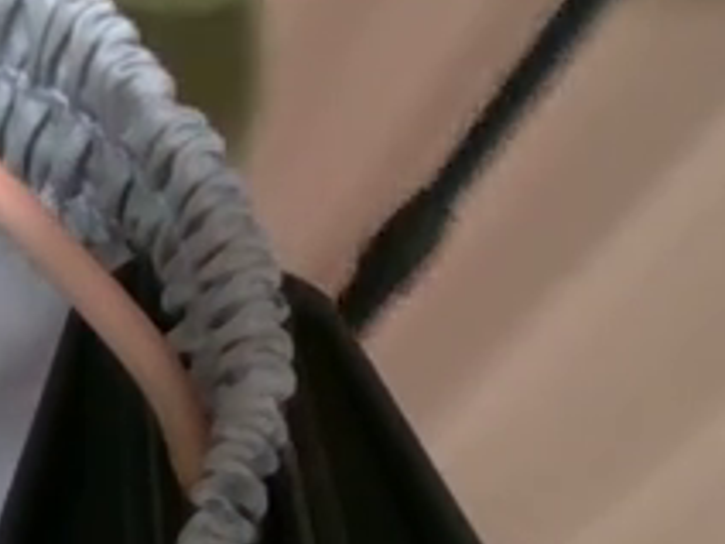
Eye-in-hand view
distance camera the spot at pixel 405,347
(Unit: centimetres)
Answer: In this image, the depth of the spot at pixel 405,347 is roughly 93.2 cm.
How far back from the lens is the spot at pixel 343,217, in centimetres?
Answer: From where the picture was taken, the spot at pixel 343,217 is about 82.8 cm away.
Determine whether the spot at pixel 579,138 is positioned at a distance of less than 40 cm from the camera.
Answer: No
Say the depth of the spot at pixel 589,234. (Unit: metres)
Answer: The spot at pixel 589,234 lies at roughly 0.858 m from the camera.
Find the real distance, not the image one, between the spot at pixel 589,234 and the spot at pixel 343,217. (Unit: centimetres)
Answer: A string stretched from the spot at pixel 589,234 to the spot at pixel 343,217 would measure 17.7 cm.
